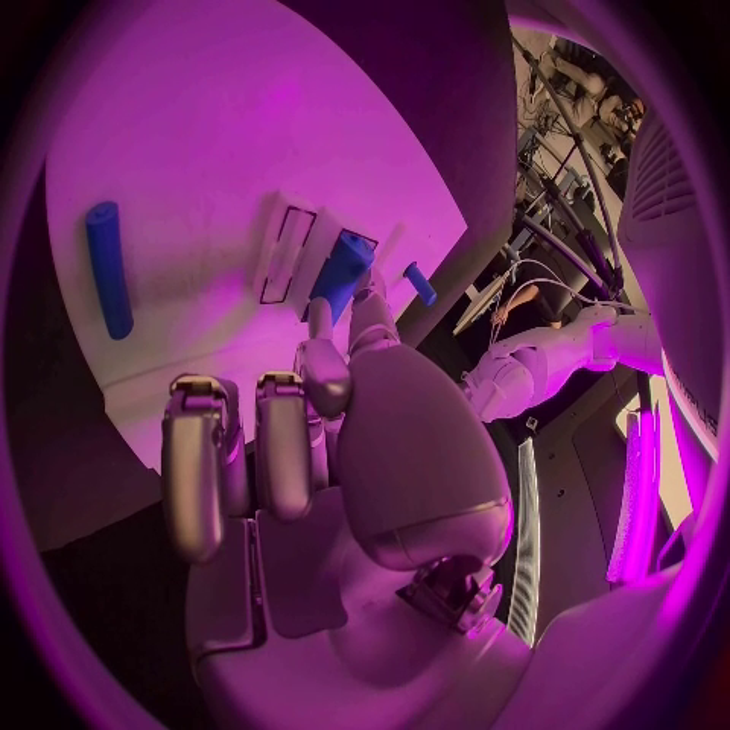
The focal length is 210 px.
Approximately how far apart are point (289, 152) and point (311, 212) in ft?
0.09

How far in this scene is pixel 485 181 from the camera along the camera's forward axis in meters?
0.20

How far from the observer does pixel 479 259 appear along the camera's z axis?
45.7cm

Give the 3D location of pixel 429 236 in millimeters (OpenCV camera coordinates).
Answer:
(85, -123, 221)

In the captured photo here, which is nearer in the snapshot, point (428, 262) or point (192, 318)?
point (192, 318)

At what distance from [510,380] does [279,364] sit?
0.36 metres

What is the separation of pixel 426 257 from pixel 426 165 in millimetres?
126

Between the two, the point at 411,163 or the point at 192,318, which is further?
the point at 411,163

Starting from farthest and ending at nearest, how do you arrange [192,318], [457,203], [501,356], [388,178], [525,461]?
[525,461] > [501,356] > [457,203] > [388,178] > [192,318]

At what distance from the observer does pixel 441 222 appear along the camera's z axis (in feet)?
0.70

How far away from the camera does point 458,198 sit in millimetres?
198

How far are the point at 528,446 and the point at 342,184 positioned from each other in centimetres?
333.6

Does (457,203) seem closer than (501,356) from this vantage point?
Yes

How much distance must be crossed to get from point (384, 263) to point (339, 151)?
115 millimetres

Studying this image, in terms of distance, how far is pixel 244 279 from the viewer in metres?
0.11

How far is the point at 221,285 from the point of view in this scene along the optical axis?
10.3cm

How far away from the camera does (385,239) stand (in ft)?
0.57

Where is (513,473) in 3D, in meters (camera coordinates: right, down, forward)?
(1.884, 1.079, 1.954)

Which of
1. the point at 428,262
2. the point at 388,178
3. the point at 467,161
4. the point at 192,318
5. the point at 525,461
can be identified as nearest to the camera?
the point at 192,318

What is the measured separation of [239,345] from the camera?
5.99 inches

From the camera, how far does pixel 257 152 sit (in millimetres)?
67

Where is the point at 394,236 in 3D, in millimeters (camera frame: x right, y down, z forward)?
(33, -97, 179)

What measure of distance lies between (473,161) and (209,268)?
256 millimetres
